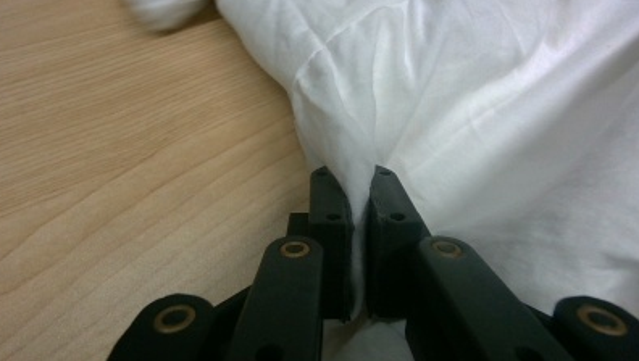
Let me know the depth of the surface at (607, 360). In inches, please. 2.0 inches
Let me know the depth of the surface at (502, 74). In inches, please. 5.9 inches
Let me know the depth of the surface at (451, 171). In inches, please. 4.6 inches
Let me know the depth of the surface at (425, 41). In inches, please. 5.9 inches
